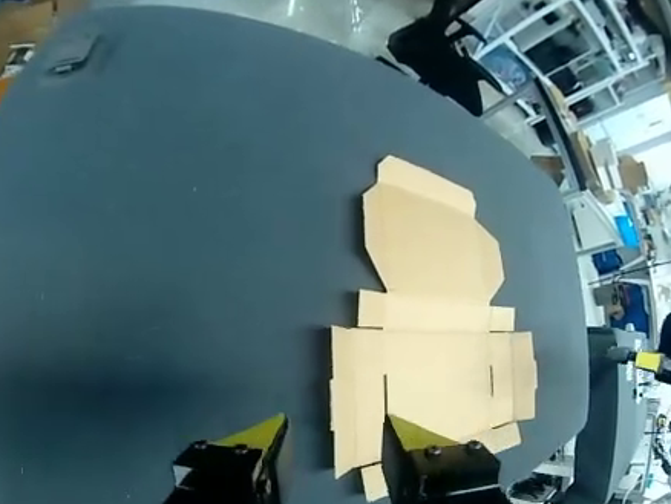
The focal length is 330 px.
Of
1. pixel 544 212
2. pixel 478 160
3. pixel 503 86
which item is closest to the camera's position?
pixel 478 160

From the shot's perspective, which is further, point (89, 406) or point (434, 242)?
point (434, 242)

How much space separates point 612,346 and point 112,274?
140.1 cm

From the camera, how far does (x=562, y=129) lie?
123.1 cm

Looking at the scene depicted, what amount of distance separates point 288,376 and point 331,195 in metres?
0.19

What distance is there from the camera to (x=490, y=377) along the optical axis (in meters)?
0.39

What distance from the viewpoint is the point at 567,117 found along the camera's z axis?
1307mm

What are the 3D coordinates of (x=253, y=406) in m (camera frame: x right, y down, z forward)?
(-0.070, 0.127, 0.241)

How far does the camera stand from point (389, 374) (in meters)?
0.31

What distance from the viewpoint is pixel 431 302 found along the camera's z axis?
1.218 feet

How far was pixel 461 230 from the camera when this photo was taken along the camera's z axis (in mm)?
446

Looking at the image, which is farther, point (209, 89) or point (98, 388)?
point (209, 89)

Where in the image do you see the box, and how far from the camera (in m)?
(431, 325), 0.363 m

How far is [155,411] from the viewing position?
201mm

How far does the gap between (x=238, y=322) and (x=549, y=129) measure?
4.01 metres

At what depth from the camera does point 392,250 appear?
14.35 inches

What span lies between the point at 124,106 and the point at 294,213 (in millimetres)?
225

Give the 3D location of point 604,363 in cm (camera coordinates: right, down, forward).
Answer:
(101.8, 36.7, 84.7)
